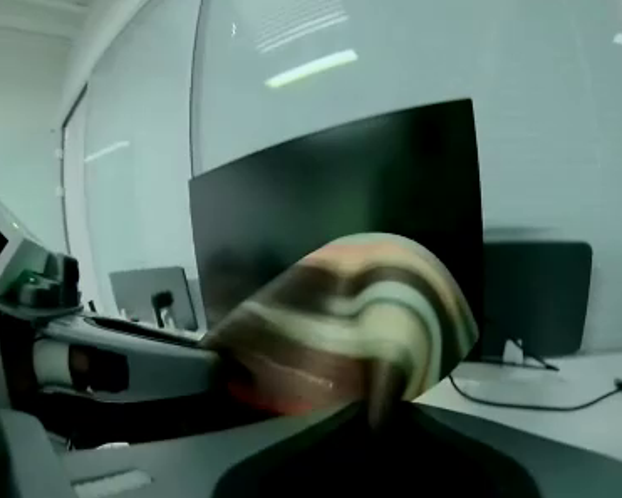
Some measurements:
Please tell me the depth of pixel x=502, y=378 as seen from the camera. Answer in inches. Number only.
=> 13.0
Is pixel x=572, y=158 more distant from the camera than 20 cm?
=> yes
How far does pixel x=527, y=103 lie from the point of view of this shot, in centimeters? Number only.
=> 33.5
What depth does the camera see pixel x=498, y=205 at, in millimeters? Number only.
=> 387
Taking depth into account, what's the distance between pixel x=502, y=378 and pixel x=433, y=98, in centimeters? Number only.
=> 56.0
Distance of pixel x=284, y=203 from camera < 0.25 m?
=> no
